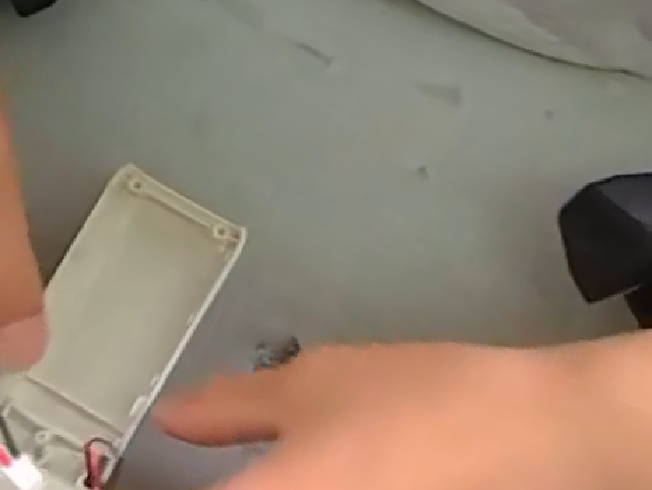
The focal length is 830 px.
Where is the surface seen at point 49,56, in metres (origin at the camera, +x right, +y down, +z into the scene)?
(-0.093, -0.063, 0.289)

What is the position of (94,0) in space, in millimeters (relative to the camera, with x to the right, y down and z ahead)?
(-79, -84, 296)

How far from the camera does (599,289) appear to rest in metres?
0.232

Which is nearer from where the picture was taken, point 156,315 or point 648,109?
point 156,315

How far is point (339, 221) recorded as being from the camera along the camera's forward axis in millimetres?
271

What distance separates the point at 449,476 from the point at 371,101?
0.484 feet

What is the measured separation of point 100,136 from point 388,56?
100mm

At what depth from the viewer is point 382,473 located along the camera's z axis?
0.543ft

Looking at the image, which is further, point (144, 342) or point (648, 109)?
point (648, 109)

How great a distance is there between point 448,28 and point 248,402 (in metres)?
0.151

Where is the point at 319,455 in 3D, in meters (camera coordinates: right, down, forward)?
(-0.001, 0.044, 0.170)

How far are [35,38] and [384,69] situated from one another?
0.118 m

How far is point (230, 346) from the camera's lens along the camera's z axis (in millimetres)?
268

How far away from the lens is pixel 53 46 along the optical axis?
29.0cm

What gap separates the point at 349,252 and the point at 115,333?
0.077 meters

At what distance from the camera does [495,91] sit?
0.911 feet

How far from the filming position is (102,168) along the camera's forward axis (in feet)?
0.924

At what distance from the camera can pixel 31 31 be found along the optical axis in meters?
0.290

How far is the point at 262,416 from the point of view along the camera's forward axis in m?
0.194

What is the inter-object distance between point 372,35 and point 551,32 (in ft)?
0.193
